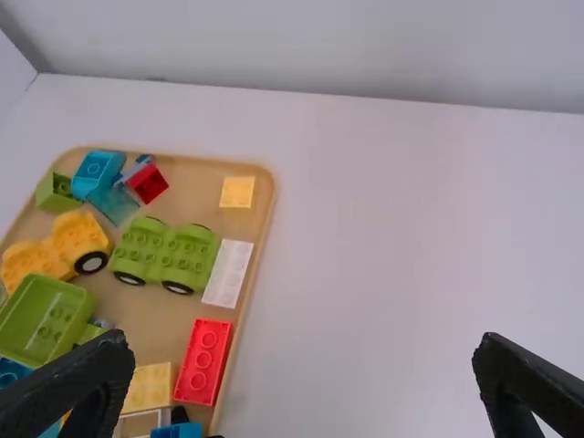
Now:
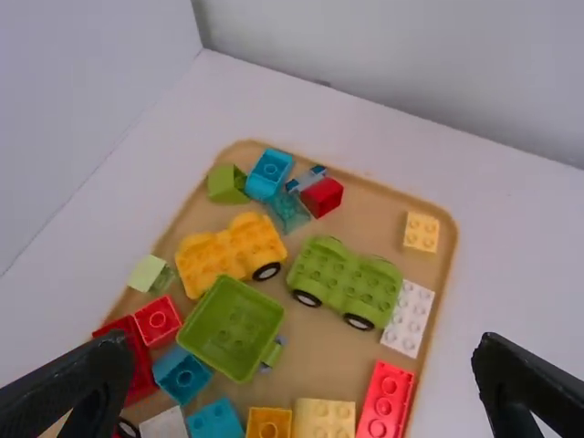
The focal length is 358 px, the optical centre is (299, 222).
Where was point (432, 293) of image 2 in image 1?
[251, 244]
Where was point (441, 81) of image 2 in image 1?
[251, 49]
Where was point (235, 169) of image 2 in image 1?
[57, 176]
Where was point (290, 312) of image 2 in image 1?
[118, 295]
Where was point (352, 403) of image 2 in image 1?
[168, 363]
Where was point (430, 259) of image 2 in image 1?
[250, 214]
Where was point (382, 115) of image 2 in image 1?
[211, 95]
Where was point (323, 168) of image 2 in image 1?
[147, 156]
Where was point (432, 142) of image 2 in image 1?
[259, 108]
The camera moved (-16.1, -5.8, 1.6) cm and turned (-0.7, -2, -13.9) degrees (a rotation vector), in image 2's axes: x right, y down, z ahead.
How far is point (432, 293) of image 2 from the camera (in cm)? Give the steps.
Match in image 1: (251, 244)
Lens distortion: small
Without the rotation = (251, 244) rotated by (0.7, 2, 13.9) degrees = (260, 229)
Shift in x = 260 − 432 = -172 px
Pixels from centre = 260 − 299 = -39 px
Depth = (focal length × move right − pixels from centre × move ahead) ÷ shift = (358 × (-16.1) − (-39) × 1.6) ÷ (-172) = (-5763.8 − (-62.4)) ÷ (-172) = -5701.4 ÷ (-172) = 33.1 cm
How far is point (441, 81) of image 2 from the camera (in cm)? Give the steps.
Match in image 1: (251, 49)
Lens distortion: small
Without the rotation = (251, 49) rotated by (0.7, 2, 13.9) degrees = (307, 39)
Shift in x = 307 − 441 = -134 px
Pixels from centre = 307 − 299 = 8 px
Depth = (focal length × move right − pixels from centre × move ahead) ÷ shift = (358 × (-16.1) − 8 × 1.6) ÷ (-134) = (-5763.8 − 12.8) ÷ (-134) = -5776.6 ÷ (-134) = 43.1 cm
